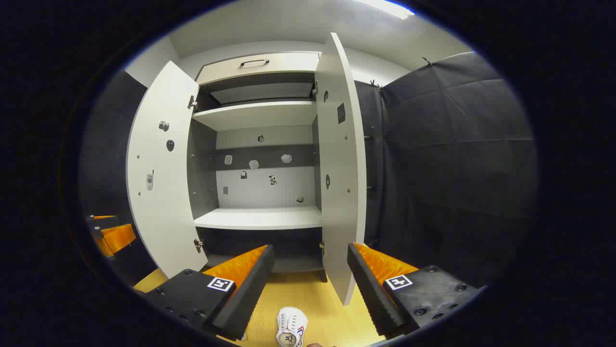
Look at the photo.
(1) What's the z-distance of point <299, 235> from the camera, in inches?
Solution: 28.9 inches
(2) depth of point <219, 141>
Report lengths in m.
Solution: 0.675 metres
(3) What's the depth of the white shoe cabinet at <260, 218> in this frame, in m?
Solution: 0.520 metres
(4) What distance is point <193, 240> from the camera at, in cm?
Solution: 37.9 centimetres
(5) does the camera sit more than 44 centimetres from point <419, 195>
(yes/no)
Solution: yes
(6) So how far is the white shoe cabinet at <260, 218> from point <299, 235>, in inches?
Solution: 11.9 inches
